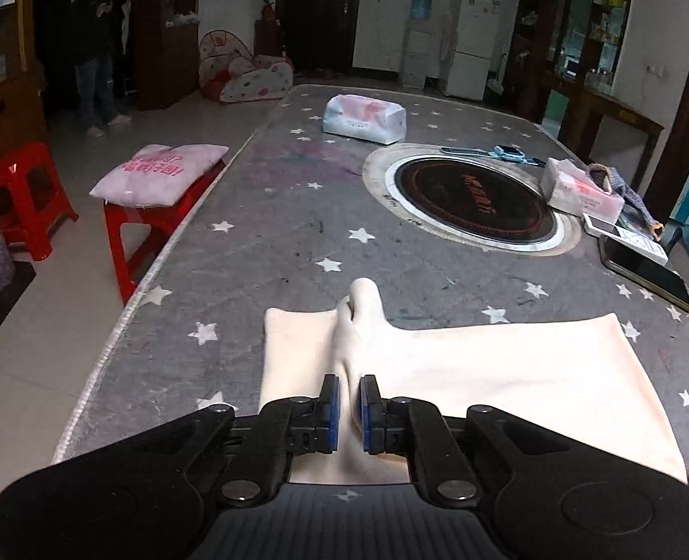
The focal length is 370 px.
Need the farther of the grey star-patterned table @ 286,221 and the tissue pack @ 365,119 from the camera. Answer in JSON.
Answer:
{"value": "tissue pack"}
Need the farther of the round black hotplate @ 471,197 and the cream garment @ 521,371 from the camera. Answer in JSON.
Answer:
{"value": "round black hotplate"}
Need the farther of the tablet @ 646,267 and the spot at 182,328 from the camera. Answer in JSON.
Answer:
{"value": "tablet @ 646,267"}
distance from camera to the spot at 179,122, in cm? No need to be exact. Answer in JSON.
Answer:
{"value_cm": 260}
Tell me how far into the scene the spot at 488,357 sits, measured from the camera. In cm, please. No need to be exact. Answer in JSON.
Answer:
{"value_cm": 25}
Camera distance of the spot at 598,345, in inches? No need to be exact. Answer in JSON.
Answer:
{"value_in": 10}
